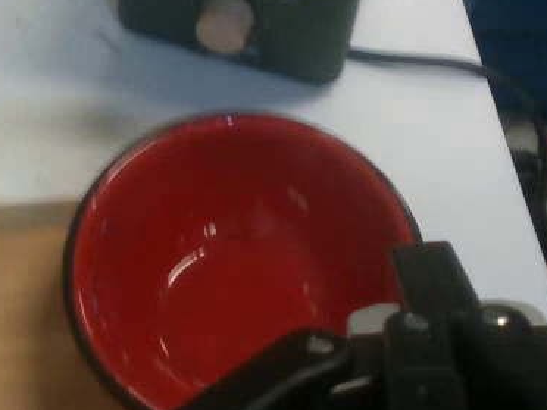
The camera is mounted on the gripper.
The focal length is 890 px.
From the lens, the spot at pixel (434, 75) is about 52.7 centimetres away.
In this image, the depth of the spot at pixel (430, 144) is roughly 50.0 centimetres.
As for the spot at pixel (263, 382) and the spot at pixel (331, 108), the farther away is the spot at pixel (331, 108).
